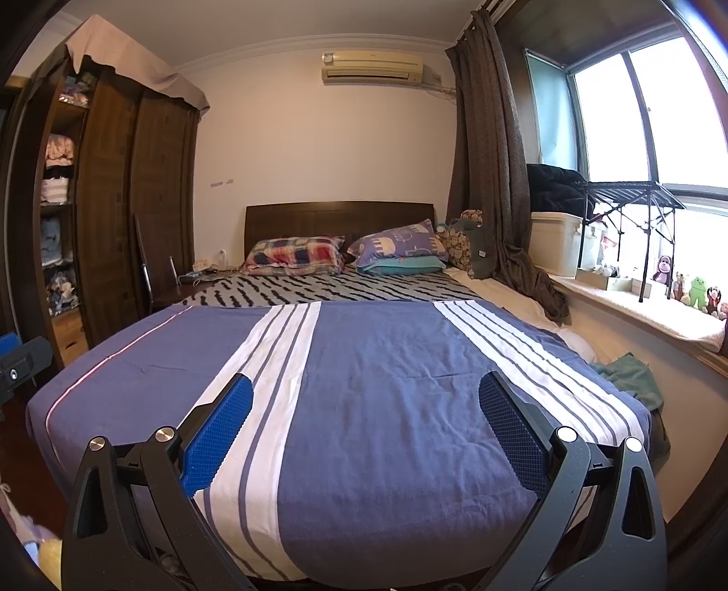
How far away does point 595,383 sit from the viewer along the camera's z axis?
0.455m

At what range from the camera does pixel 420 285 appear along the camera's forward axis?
1457 millimetres

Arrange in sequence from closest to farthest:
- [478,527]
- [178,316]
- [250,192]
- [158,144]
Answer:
[478,527], [178,316], [158,144], [250,192]

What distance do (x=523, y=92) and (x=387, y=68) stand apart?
1.035 metres

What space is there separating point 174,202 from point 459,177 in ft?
7.448

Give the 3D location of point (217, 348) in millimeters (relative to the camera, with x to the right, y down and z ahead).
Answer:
(-396, 133, 680)

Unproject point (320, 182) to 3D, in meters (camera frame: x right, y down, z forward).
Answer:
(-0.334, -0.908, 2.023)

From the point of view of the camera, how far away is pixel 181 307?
1027mm

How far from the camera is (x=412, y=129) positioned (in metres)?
1.931

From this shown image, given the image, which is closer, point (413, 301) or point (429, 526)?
point (429, 526)

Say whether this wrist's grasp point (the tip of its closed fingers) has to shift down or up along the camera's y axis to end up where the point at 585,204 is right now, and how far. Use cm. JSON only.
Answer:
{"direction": "up", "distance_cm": 49.7}

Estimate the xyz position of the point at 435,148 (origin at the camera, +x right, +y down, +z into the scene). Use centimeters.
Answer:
(58.3, -121.5, 197.2)

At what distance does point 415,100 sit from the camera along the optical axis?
185.5 centimetres

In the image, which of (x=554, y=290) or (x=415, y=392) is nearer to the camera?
(x=415, y=392)

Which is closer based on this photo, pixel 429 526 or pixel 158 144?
pixel 429 526

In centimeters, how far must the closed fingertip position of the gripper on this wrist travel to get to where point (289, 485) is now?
27.3

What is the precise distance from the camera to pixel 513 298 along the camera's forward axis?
1152mm

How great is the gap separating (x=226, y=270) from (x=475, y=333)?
6.289 feet

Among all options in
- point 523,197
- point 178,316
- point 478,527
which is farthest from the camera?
point 523,197

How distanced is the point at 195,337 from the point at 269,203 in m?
1.578

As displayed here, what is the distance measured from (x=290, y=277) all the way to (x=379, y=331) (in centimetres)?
101.0

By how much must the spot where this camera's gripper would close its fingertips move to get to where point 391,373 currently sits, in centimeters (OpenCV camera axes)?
(5.8, 12.0, 45.0)

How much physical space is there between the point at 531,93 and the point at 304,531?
235.7 cm

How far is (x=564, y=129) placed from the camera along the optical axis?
1.338 meters

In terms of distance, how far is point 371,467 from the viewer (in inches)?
12.73

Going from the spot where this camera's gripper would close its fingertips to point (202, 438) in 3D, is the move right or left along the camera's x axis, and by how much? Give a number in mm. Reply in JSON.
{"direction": "left", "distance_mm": 52}

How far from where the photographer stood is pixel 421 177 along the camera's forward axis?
6.678 feet
